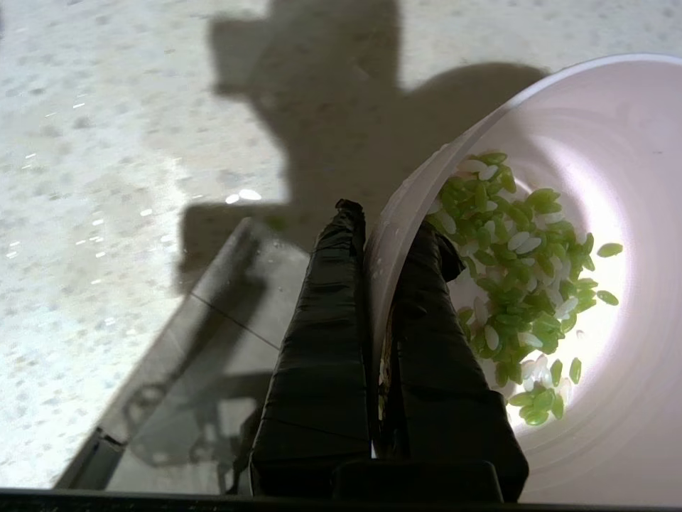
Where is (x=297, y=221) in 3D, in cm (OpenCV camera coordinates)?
(-1.8, -1.4, 19.5)

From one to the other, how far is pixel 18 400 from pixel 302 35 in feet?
0.616

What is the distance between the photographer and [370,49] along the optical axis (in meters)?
0.189

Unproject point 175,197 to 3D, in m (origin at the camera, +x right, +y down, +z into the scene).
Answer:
(-0.066, -0.023, 0.184)

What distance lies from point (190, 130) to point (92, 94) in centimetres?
3.7

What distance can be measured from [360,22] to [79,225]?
13.6 cm

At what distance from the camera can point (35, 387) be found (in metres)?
0.186

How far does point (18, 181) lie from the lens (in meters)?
0.173

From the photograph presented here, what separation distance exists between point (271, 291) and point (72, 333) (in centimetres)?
8.3

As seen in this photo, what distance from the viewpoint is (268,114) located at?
0.186 m

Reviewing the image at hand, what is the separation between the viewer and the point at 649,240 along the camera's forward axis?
17.9 centimetres

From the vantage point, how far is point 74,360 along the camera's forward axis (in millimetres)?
187

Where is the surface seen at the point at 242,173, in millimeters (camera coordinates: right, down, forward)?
(-40, -33, 188)

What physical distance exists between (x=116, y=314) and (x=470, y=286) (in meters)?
0.140

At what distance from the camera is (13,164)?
0.565 feet

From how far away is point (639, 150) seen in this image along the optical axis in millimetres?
162

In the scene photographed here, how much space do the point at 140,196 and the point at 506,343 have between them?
14.9 cm

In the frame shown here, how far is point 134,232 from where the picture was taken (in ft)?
0.602
